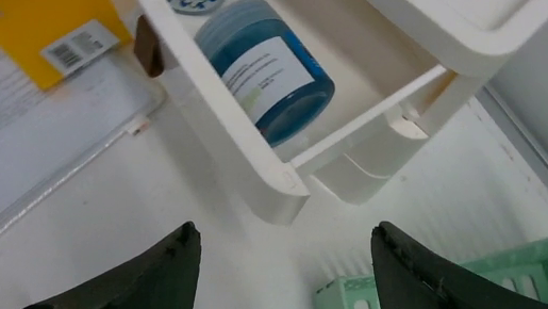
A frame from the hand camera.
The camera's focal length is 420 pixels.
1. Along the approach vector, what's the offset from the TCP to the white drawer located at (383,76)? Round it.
About 17 cm
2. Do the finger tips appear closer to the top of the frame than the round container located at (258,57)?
No
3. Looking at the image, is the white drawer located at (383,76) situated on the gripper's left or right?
Right
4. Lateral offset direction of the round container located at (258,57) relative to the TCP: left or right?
Left
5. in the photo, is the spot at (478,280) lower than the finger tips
Yes
